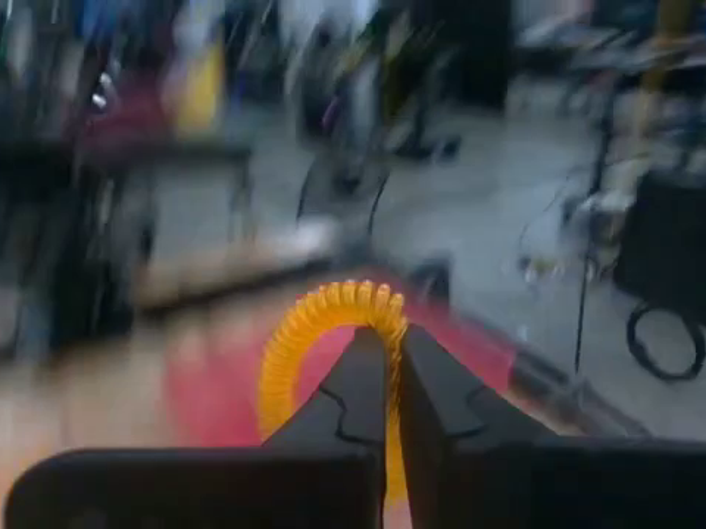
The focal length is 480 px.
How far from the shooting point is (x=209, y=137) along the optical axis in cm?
89.3

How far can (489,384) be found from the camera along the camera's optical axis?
403 millimetres

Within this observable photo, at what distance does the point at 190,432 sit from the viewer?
1.379 feet

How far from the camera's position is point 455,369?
0.083m

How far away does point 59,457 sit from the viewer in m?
0.034

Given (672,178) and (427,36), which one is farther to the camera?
(427,36)

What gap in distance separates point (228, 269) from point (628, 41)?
3104 millimetres

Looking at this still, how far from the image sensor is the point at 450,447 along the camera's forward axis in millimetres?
61

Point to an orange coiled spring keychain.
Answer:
[319, 353]

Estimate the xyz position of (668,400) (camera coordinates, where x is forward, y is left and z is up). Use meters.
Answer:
(1.740, -1.143, -0.494)

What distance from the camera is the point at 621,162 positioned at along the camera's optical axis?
3.249 m

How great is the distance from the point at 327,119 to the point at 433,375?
4622 millimetres

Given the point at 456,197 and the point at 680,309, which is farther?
the point at 456,197

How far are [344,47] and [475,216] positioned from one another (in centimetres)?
223.5

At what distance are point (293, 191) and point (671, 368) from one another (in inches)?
106.01

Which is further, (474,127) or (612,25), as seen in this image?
(474,127)

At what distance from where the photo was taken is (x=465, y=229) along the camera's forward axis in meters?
3.119

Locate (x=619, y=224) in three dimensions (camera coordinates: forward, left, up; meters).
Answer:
(2.927, -1.624, 0.246)
